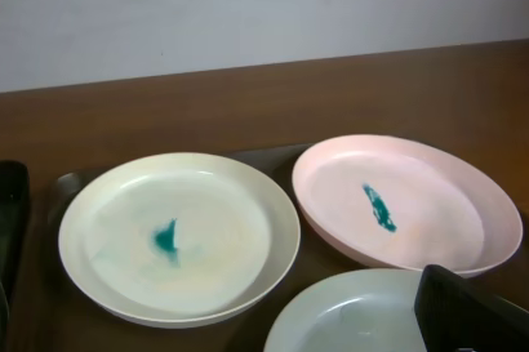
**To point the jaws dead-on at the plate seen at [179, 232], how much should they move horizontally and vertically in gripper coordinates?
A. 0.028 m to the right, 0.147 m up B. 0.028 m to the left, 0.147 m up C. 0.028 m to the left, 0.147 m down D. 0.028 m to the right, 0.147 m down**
C.

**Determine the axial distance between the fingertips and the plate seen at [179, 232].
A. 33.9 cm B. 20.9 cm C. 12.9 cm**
B.

